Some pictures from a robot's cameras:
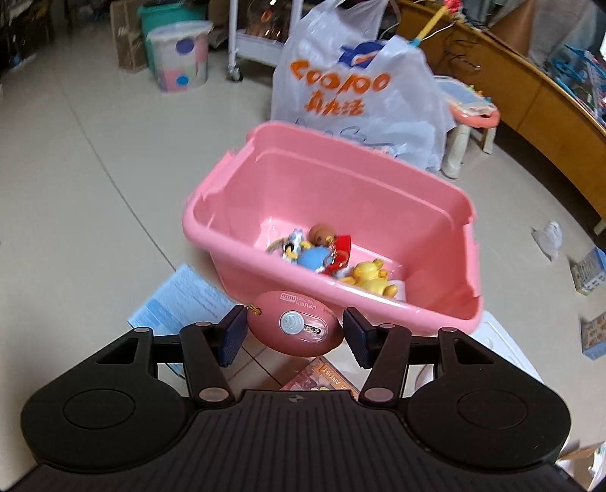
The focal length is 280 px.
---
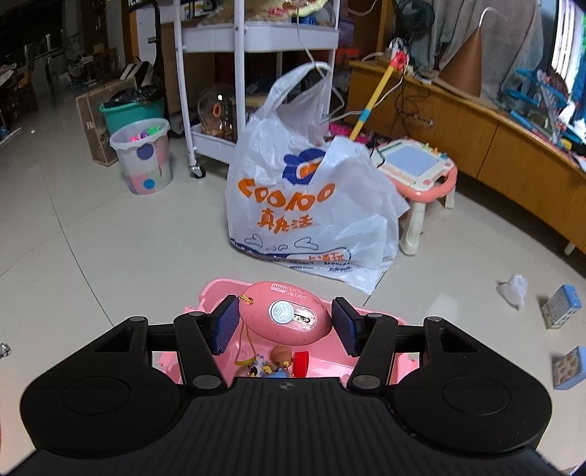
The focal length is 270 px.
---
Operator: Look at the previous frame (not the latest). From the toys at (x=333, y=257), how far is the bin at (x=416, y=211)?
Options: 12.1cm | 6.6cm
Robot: 12.1cm
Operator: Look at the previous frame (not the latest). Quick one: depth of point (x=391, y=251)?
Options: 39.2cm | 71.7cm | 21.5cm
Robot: 39.2cm
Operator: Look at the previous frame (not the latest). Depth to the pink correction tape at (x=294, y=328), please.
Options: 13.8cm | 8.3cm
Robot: 13.8cm
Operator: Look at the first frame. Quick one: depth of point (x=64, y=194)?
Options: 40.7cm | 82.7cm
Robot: 40.7cm
